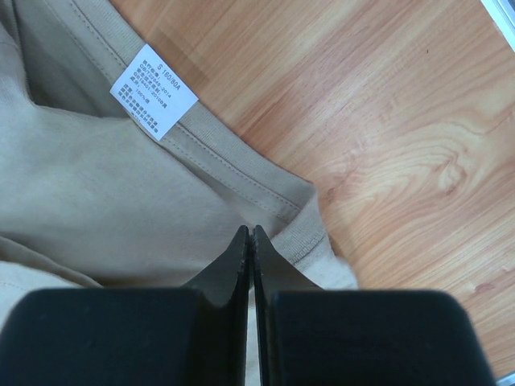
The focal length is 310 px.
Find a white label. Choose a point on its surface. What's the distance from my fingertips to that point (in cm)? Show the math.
Where the fingertips would meet: pixel (251, 234), depth ≈ 14.9 cm
White label: pixel (149, 90), depth ≈ 14.1 cm
Ahead = object depth - fingertip depth = 14.1 - 14.9 = -0.8 cm
Right of the fingertips ≈ -4.7 cm
Down from the fingertips ≈ -6.6 cm
Distance = √(ahead² + right² + down²) = √((-0.8)² + (-4.7)² + (-6.6)²) = 8.1 cm
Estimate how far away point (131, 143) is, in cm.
15.2
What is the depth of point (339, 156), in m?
0.158
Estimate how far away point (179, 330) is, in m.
0.031
